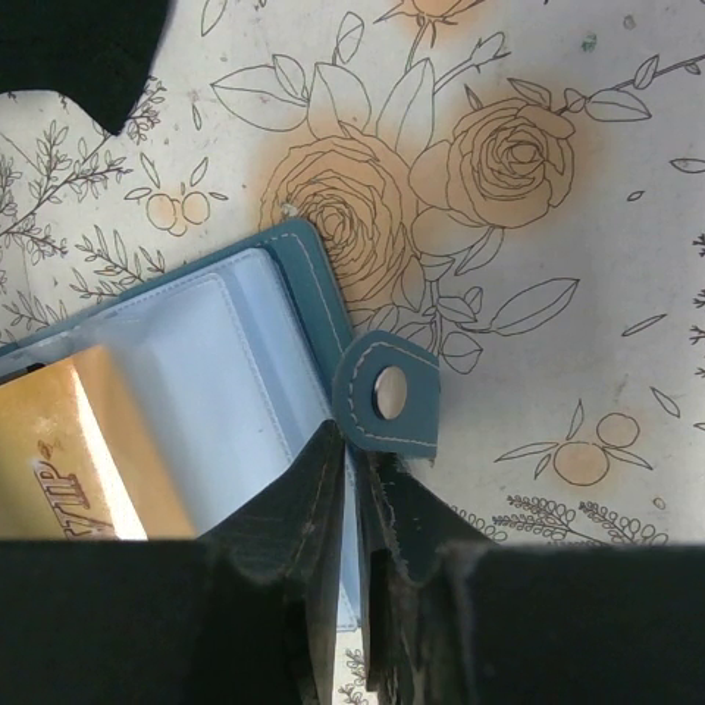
How far is the gold VIP card displaced sideways from the gripper fingers?
(1) left by 0.081 m (2) right by 0.081 m
Answer:
(1) left by 0.081 m
